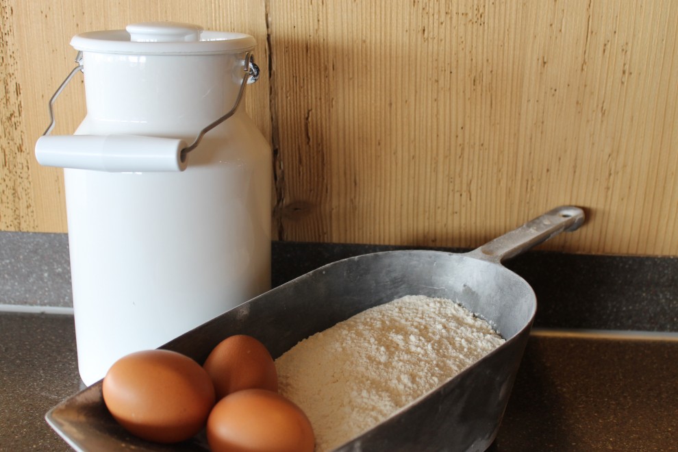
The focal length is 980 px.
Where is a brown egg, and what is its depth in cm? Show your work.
Location: (159, 395)
Endpoints: (104, 381), (211, 407)
Apparent size = √((211 - 104)² + (407 - 381)²) = 110 px
True size ≈ 6.1 cm
Depth = focal length × true size / apparent size = 980 × 6.1 / 110 = 54.3 cm
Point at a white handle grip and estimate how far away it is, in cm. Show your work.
Location: (111, 153)
Endpoints: (35, 150), (185, 159)
Apparent size = √((185 - 35)² + (159 - 150)²) = 150 px
True size ≈ 8.9 cm
Depth = focal length × true size / apparent size = 980 × 8.9 / 150 = 58.1 cm
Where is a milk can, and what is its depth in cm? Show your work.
Location: (161, 187)
Endpoints: (148, 346), (172, 22)
Apparent size = √((172 - 148)² + (346 - 22)²) = 325 px
True size ≈ 20.8 cm
Depth = focal length × true size / apparent size = 980 × 20.8 / 325 = 62.7 cm
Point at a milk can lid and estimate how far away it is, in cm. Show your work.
Location: (162, 40)
Endpoints: (70, 40), (255, 41)
Apparent size = √((255 - 70)² + (41 - 40)²) = 185 px
True size ≈ 11.7 cm
Depth = focal length × true size / apparent size = 980 × 11.7 / 185 = 62.0 cm
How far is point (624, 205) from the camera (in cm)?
75.2
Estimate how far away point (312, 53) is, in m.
0.728
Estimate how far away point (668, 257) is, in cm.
75.8
